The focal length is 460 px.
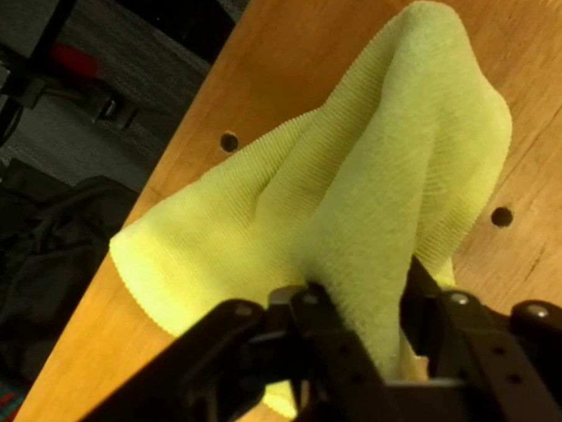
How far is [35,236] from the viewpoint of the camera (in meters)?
1.131

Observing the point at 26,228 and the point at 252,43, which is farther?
the point at 26,228

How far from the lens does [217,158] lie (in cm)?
22.1

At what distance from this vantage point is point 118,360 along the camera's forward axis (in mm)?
247

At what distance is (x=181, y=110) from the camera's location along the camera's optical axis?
3.564ft

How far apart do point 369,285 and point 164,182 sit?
0.130 metres

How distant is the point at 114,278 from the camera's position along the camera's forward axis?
0.786 ft

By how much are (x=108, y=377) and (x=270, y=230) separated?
141mm

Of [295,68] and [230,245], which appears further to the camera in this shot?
[295,68]

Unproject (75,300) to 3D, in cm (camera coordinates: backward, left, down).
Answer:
(-114.2, 51.8, 22.5)

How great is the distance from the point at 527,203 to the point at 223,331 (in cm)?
16.3

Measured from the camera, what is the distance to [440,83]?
14.5 centimetres

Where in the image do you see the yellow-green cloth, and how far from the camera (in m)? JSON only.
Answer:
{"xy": [360, 175], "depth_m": 0.142}

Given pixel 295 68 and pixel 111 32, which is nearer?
pixel 295 68

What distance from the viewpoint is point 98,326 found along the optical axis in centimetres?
24.5

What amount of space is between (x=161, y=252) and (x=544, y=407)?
147 mm

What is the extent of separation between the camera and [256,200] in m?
0.185

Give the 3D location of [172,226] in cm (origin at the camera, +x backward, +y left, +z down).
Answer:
(-18.8, 4.5, 0.7)
